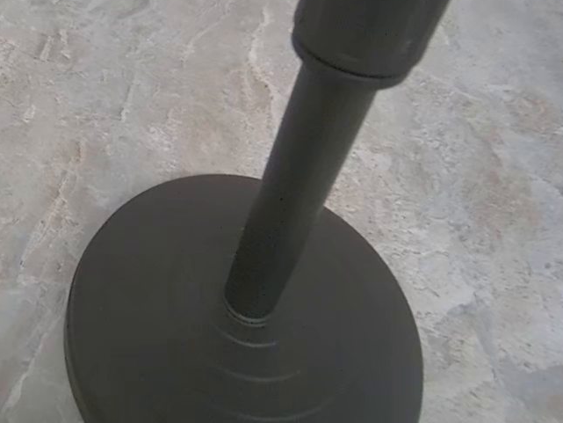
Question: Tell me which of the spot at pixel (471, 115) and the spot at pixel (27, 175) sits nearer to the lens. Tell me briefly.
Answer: Pretty sure it's the spot at pixel (27, 175).

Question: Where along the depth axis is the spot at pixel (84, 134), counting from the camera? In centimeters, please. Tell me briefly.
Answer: Estimated at 23.1 cm.

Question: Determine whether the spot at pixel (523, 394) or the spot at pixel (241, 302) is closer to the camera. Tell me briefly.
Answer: The spot at pixel (241, 302) sits closer.

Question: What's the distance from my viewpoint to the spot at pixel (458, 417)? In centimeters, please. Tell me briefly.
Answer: 20.5 cm, roughly.

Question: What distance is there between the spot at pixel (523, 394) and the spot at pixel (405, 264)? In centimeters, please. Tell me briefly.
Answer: It comes to 4.9 cm.

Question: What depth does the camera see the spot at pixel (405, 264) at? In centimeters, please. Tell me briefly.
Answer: It's 23.4 cm away.

